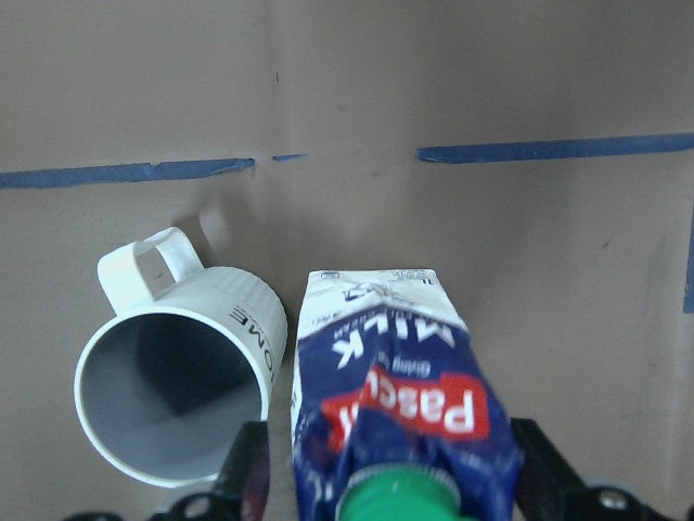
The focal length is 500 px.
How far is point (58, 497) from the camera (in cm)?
33.2
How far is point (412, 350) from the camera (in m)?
0.164
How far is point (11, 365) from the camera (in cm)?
31.1
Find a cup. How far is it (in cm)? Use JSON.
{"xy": [177, 371], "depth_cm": 28.7}
